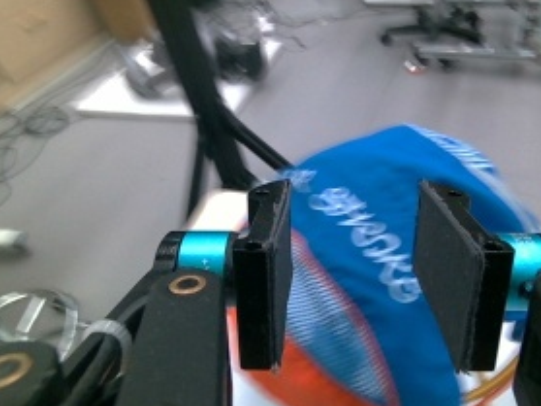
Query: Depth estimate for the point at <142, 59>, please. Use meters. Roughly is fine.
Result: around 2.32 m
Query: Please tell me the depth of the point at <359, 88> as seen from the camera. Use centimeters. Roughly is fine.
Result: around 185 cm
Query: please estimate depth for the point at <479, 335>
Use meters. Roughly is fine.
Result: around 0.08 m
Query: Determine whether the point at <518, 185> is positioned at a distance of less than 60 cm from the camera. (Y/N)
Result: N
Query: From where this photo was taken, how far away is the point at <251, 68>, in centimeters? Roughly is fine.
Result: around 198 cm
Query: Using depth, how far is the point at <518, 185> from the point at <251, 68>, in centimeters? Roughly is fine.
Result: around 126 cm
